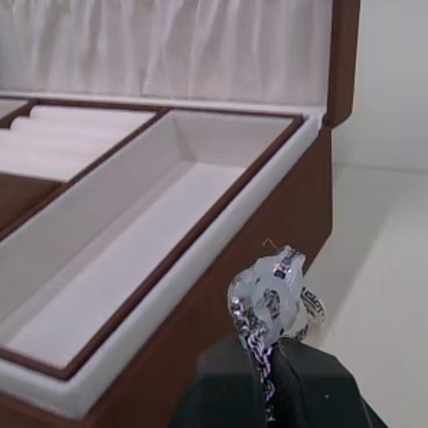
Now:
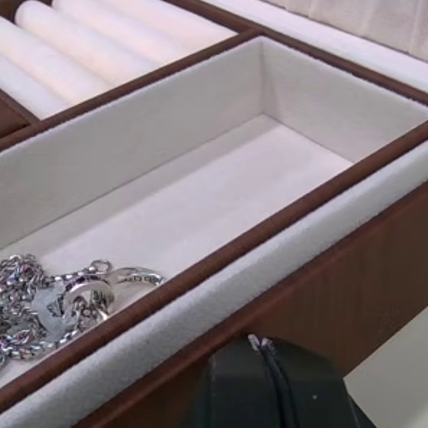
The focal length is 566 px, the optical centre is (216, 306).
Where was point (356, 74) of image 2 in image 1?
[239, 114]
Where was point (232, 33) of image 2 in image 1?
[153, 113]
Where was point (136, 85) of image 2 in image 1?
[113, 151]
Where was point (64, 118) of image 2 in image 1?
[79, 177]
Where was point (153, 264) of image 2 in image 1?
[164, 245]
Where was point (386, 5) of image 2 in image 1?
[237, 78]
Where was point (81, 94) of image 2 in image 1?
[78, 165]
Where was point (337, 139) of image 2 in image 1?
[235, 156]
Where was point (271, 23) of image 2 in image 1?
[172, 103]
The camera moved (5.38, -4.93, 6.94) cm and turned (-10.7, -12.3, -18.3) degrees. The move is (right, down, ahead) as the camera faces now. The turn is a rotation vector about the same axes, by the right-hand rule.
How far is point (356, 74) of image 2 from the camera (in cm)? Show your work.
In image 1: (239, 114)
Lens distortion: small
Without the rotation = (239, 114) rotated by (10.7, 12.3, 18.3) degrees = (456, 16)
Parallax in x = 456 − 356 = 100 px
Pixels from centre = 456 − 216 = 240 px
Depth = (focal length × move right − pixels from centre × move ahead) ÷ parallax = (566 × 5.38 − 240 × 6.94) ÷ 100 = (3045.08 − 1665.6) ÷ 100 = 1379.48 ÷ 100 = 13.8 cm
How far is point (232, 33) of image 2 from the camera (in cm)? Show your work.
In image 1: (153, 113)
Lens distortion: small
Without the rotation = (153, 113) rotated by (10.7, 12.3, 18.3) degrees = (362, -7)
Parallax in x = 362 − 232 = 130 px
Pixels from centre = 362 − 216 = 146 px
Depth = (focal length × move right − pixels from centre × move ahead) ÷ parallax = (566 × 5.38 − 146 × 6.94) ÷ 130 = (3045.08 − 1013.24) ÷ 130 = 2031.84 ÷ 130 = 15.6 cm
